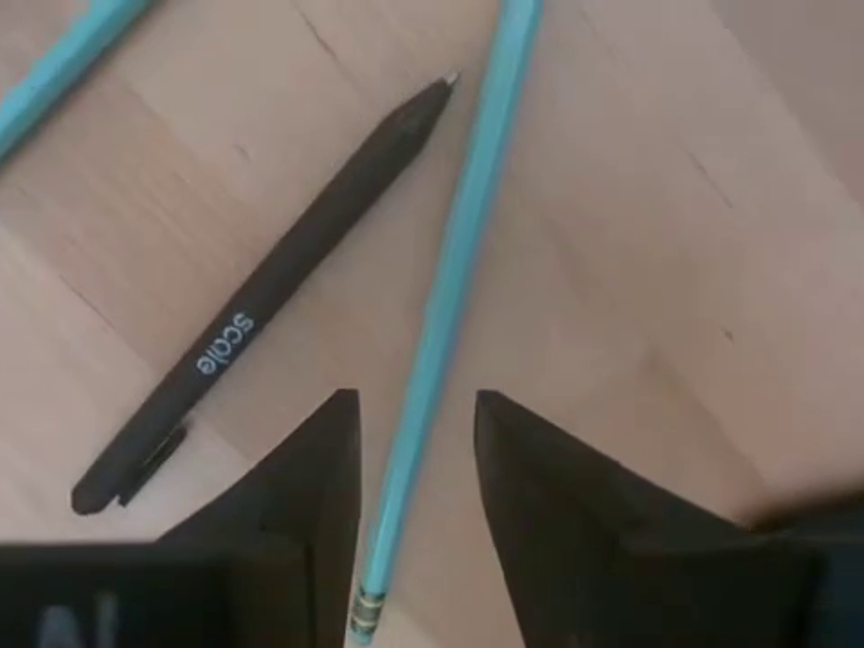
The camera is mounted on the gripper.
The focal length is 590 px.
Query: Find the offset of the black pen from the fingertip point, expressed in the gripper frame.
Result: left 35 mm / up 13 mm / forward 28 mm
